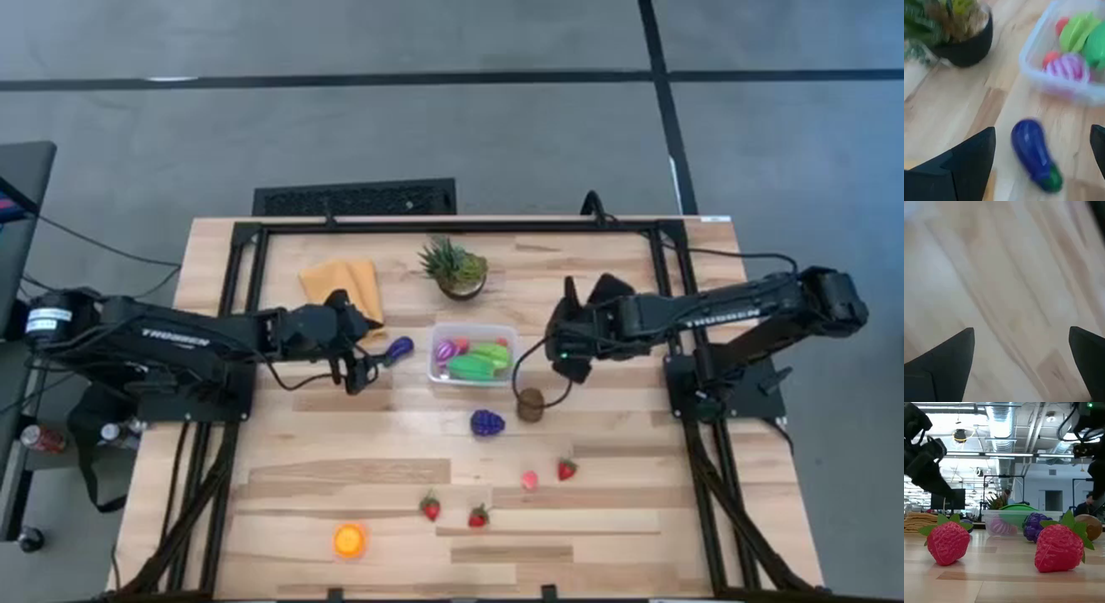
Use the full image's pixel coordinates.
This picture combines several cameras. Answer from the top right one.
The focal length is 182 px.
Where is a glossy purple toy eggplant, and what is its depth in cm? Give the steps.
Pixel: (1034, 153)
Endpoints: (1021, 163), (1049, 152)
Apparent size = √((1049 - 1021)² + (163 - 152)²) = 30 px
Actual size ≈ 2.8 cm
Distance from the camera = focal length · actual size / apparent size = 182 · 2.8 / 30 = 17.0 cm
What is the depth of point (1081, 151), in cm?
19.4
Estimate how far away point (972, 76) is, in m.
0.26
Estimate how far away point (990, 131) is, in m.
0.10
